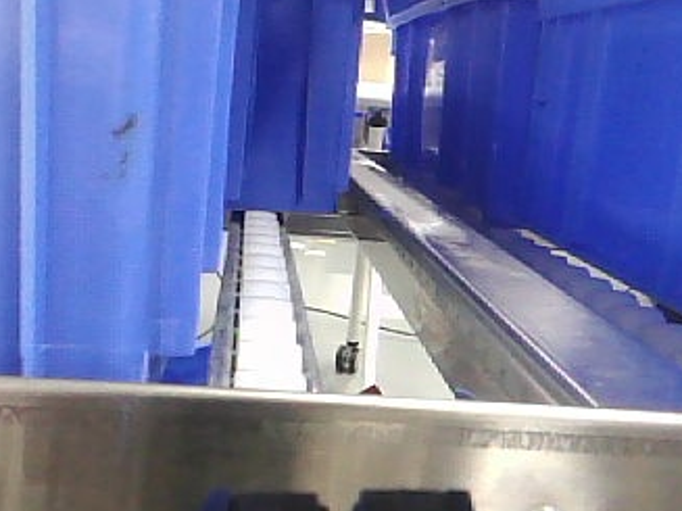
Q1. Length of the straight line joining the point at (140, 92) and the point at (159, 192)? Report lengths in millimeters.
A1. approximately 28 mm

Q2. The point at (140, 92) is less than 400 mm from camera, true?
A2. yes

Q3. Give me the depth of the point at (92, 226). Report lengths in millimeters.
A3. approximately 234 mm

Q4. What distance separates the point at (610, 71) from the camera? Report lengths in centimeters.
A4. approximately 53.3 cm

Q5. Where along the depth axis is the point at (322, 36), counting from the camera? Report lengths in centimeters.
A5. approximately 74.5 cm

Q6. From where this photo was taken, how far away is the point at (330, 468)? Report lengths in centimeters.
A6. approximately 22.9 cm

